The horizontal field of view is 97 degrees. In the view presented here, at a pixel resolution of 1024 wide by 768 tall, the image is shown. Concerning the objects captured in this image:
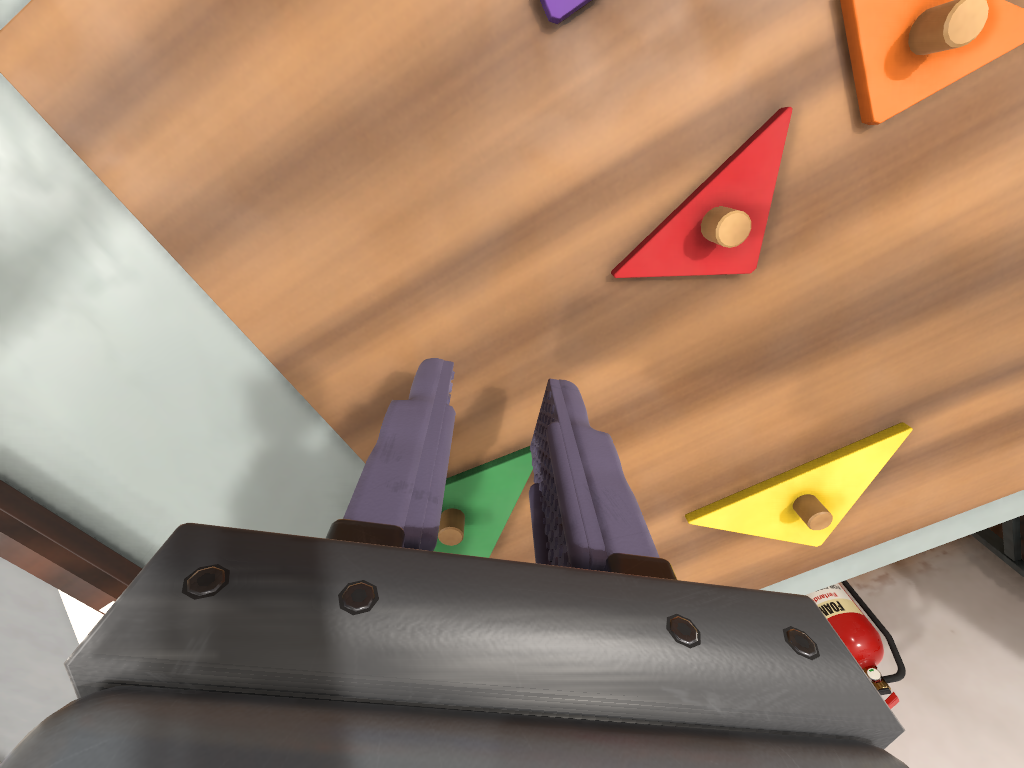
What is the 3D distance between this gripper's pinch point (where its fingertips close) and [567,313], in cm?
5.9

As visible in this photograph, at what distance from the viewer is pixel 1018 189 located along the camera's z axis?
0.173 metres

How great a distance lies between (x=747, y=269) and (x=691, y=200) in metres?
0.037

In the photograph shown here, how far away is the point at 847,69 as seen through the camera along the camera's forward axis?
152 mm

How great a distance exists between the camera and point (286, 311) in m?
0.184

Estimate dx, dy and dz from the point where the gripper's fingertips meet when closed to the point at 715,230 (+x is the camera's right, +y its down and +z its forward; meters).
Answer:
(0.077, -0.060, 0.003)

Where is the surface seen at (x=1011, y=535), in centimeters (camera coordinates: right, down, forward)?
(134.2, 40.7, 121.4)

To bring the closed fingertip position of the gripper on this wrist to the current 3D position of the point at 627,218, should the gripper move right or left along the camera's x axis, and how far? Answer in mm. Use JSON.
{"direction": "right", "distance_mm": 50}

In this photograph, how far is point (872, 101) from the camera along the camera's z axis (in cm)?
15.2

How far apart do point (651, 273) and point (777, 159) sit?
5.6cm

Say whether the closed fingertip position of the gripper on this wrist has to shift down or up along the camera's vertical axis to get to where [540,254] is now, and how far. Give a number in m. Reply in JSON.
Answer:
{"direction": "up", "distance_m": 0.058}

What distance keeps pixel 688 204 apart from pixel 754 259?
0.036 metres

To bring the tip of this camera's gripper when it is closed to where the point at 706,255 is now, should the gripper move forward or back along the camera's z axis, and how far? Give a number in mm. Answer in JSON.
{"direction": "forward", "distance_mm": 20}

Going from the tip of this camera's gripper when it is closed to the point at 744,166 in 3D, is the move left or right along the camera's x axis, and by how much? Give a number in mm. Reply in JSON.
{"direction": "right", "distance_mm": 88}

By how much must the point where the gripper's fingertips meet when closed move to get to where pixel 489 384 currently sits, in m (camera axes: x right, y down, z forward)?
(-0.004, -0.007, 0.049)

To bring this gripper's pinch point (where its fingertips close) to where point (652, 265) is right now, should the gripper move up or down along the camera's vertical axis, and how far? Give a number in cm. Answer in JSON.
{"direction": "up", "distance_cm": 5.3}

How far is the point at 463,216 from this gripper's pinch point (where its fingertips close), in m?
0.073

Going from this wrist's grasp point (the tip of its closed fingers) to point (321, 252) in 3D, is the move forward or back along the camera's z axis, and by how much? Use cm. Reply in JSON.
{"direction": "forward", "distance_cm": 2.0}

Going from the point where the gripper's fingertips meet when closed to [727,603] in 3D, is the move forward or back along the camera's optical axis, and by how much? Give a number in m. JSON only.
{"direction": "back", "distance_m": 0.086}

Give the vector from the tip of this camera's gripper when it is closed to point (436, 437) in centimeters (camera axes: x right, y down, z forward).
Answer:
(-1.2, 0.5, -4.7)
